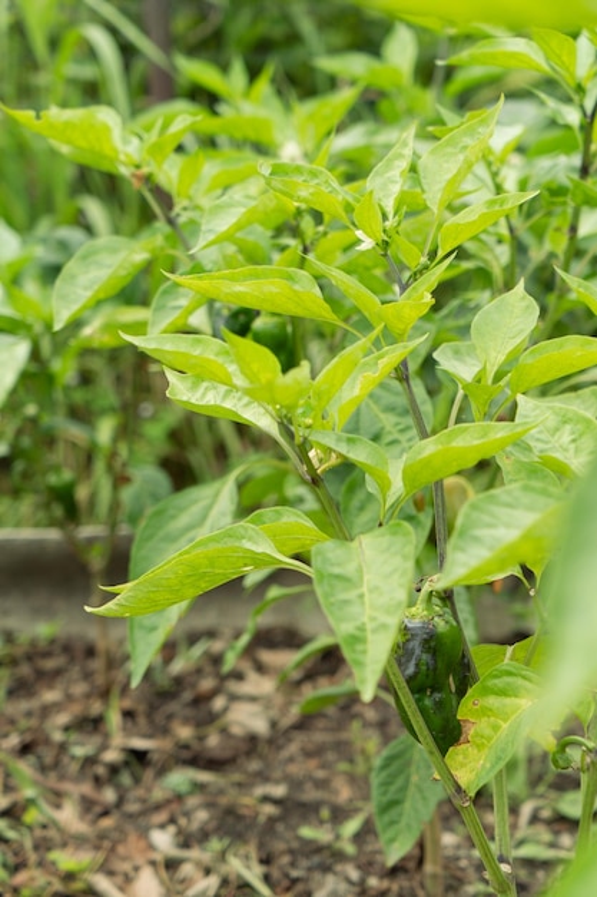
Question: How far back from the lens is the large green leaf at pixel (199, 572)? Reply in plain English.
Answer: It's 75.0 centimeters away.

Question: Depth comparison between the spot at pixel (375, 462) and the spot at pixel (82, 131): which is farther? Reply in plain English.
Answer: The farther one is the spot at pixel (82, 131).

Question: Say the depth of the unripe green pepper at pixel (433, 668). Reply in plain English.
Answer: I'd estimate 80.9 centimeters.

